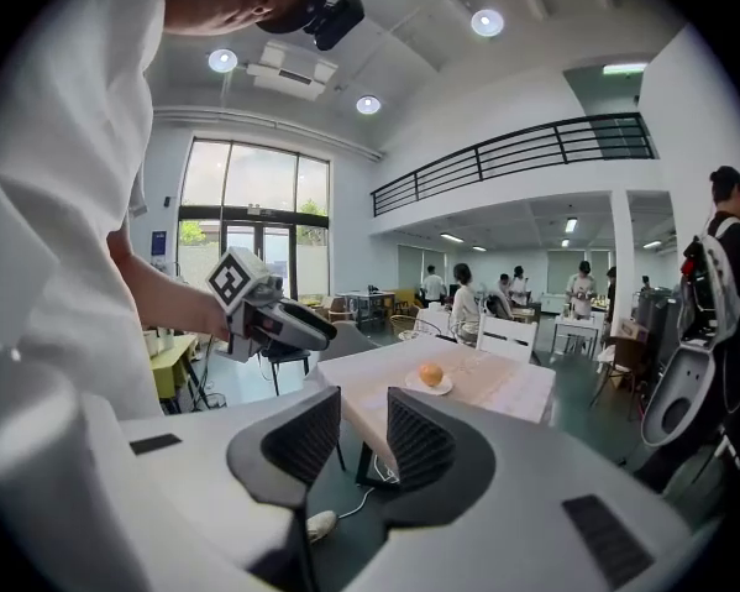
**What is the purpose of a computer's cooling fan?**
A cooling fan moves air through the computer to carry heat away from its components.

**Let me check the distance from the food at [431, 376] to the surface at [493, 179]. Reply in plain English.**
About 3.72 meters.

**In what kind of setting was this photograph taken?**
A spacious indoor room

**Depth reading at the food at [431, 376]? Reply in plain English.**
0.53 meters or so.

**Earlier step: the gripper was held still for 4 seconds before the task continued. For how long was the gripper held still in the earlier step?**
The gripper was held still for 4 seconds.

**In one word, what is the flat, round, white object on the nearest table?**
Plate

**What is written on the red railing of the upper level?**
The railing of the upper level is black rather than red, and no writing is visible on it.

